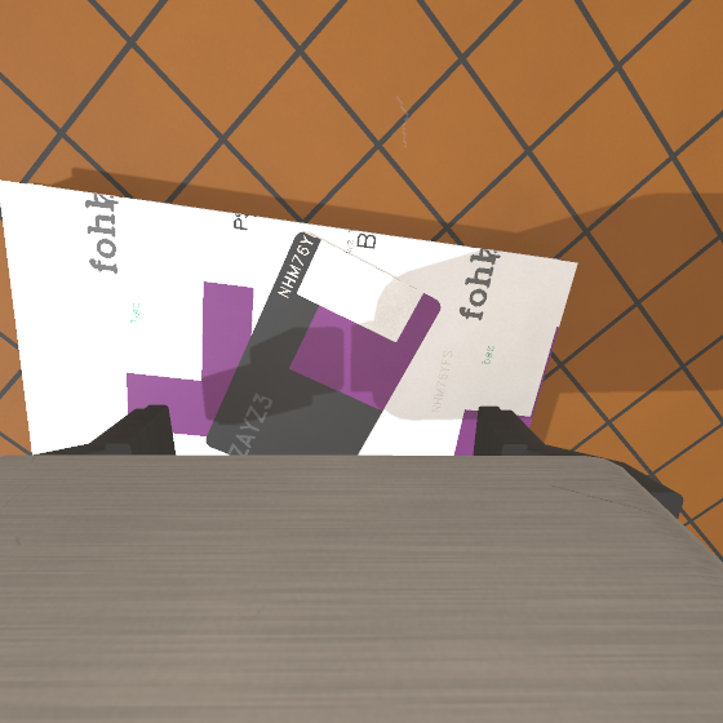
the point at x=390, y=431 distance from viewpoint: 15.8 centimeters
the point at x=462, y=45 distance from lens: 13.1 centimeters
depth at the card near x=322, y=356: 14.6 centimeters
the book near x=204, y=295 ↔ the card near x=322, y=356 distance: 4.4 centimeters
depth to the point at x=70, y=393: 14.7 centimeters
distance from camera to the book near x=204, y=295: 13.8 centimeters
